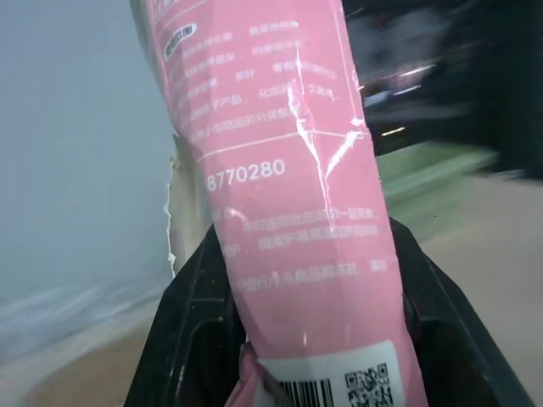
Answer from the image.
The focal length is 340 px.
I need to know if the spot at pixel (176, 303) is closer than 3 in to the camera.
Yes
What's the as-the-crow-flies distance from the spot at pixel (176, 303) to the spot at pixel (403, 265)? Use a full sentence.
Going straight from the spot at pixel (176, 303) to the spot at pixel (403, 265) covers 1.7 in.
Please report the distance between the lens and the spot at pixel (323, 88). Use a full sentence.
The spot at pixel (323, 88) appears at a camera distance of 2.4 in.
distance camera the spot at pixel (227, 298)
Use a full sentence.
The spot at pixel (227, 298) appears at a camera distance of 2.4 in.
